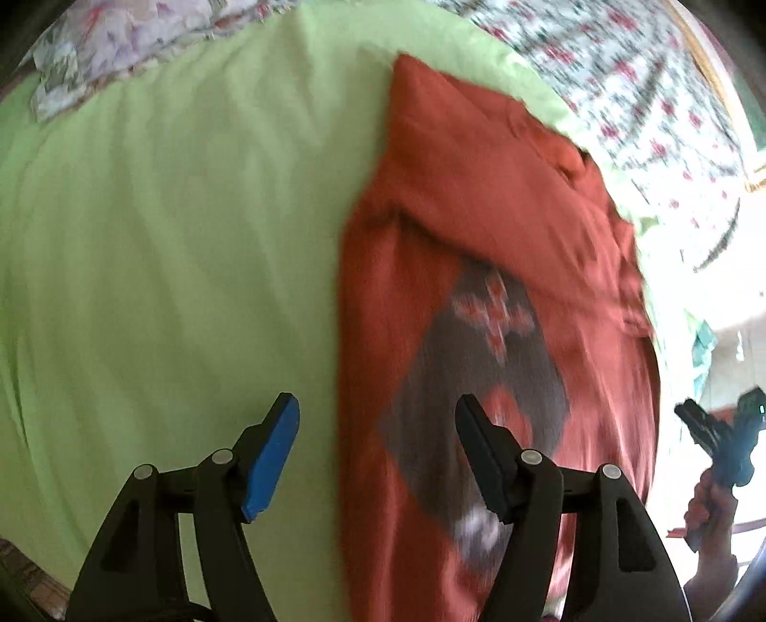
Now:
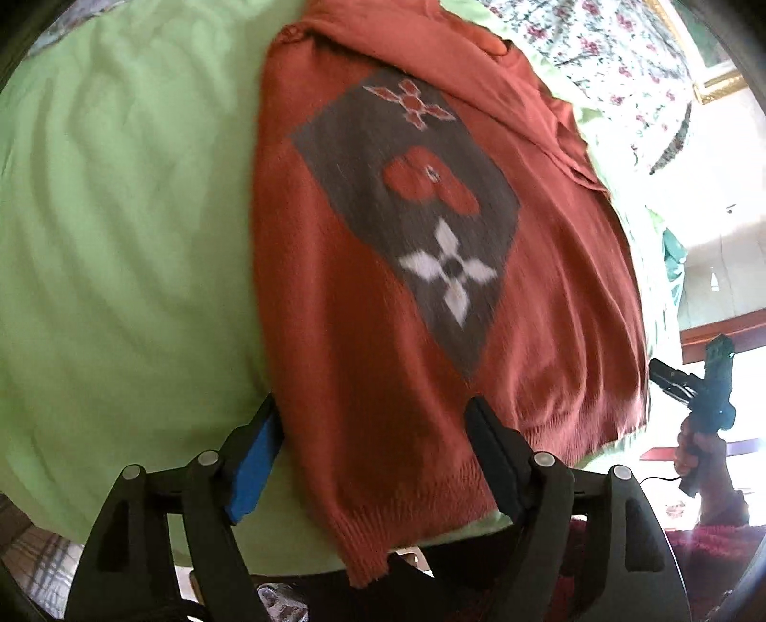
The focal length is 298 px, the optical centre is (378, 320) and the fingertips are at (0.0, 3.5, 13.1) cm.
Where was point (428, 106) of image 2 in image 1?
[512, 318]
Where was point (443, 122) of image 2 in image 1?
[523, 339]
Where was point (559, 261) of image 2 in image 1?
[590, 457]
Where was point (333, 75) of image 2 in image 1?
[420, 289]
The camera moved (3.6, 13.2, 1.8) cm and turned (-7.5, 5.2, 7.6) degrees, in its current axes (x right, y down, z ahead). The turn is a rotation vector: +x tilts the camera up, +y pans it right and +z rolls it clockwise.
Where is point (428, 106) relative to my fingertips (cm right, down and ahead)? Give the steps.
Same point in image 1: (512, 318)
Lens distortion: too large to triangulate
Estimated depth ≈ 19.1 cm
Right of the camera ≈ 4.0 cm
Down from the camera ≈ -17.2 cm
From the fingertips = (right, down, depth) - fingertips = (4.0, -17.2, 19.1) - (0.0, 3.5, 13.1) = (4.0, -20.7, 6.0) cm
Between the fingers? no
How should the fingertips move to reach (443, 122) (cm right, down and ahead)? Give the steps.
Same point in image 1: (523, 339)
Lens distortion: too large to triangulate
Estimated depth ≈ 19.5 cm
Right of the camera ≈ 5.2 cm
Down from the camera ≈ -15.9 cm
From the fingertips = (right, down, depth) - fingertips = (5.2, -15.9, 19.5) - (0.0, 3.5, 13.1) = (5.2, -19.4, 6.4) cm
Between the fingers? no
